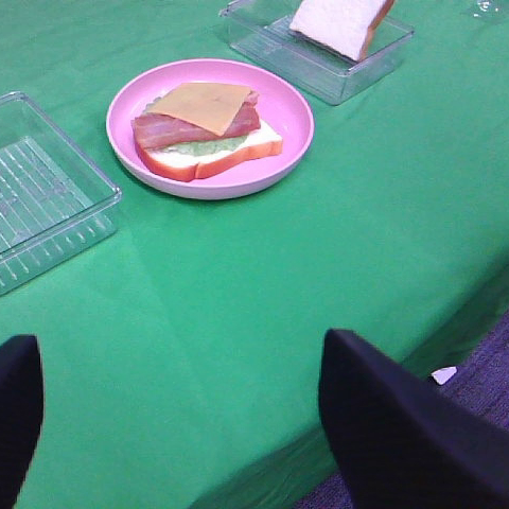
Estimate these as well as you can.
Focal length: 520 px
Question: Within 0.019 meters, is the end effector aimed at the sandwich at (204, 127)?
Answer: no

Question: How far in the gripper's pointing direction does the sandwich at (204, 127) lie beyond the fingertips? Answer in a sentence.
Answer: The gripper's remaining advance to be level with the sandwich at (204, 127) is 0.419 meters.

